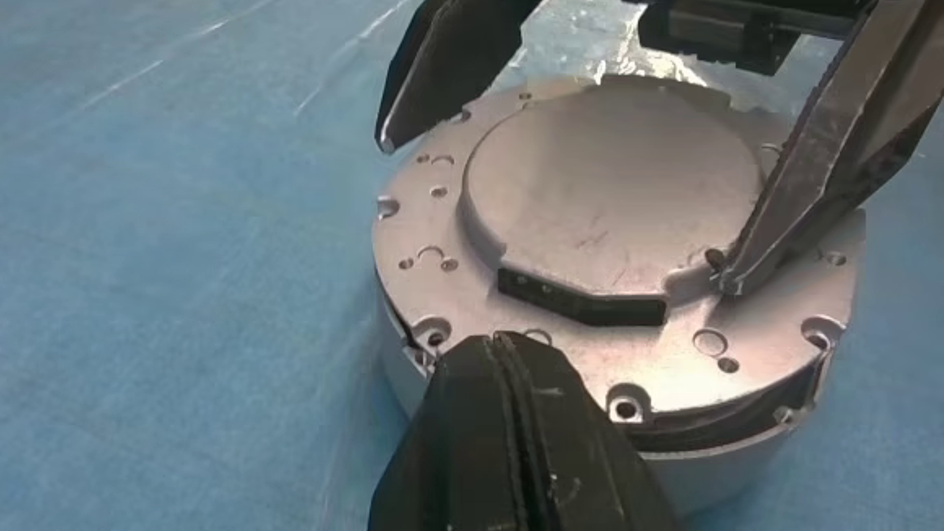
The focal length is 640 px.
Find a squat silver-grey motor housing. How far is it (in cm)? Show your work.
Position in the image: (559, 214)
Edges: (386, 188), (833, 349)
Span in pixels = √((833 − 386)² + (349 − 188)²) = 475 px
Actual span ≈ 8.9 cm
Depth = focal length × actual span / span in pixels = 640 × 8.9 / 475 = 12.0 cm
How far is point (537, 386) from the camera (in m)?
0.079
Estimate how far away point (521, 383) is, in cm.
7.9
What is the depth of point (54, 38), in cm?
27.9
